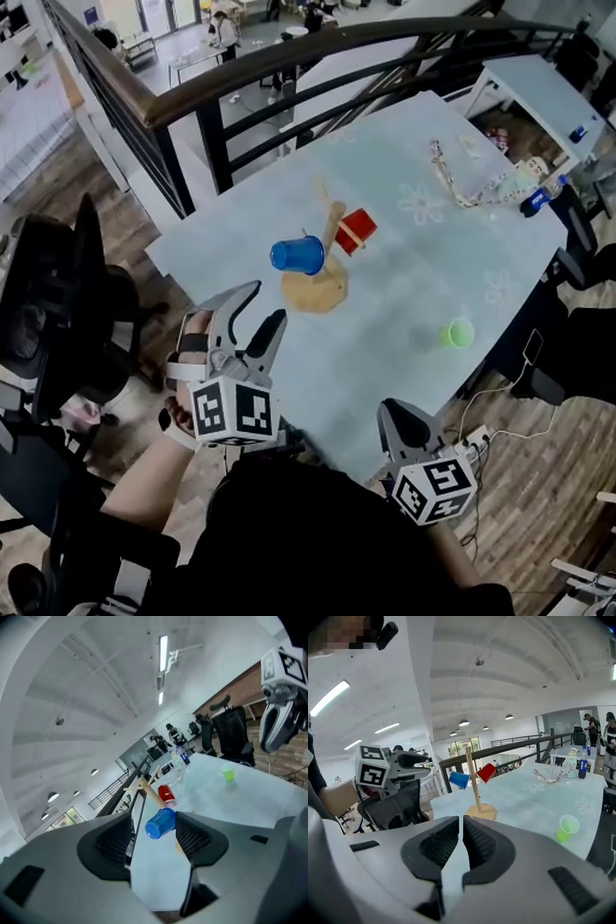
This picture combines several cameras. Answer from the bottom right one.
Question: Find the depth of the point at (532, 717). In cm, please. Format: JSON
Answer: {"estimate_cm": 428.9}

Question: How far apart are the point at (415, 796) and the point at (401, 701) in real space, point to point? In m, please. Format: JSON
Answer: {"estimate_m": 3.914}

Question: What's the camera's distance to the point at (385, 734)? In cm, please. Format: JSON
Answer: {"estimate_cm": 381.5}

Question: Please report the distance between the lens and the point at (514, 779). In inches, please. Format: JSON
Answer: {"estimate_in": 27.5}

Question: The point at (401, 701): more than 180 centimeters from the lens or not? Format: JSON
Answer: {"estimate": true}

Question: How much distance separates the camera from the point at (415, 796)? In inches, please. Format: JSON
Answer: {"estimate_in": 30.0}

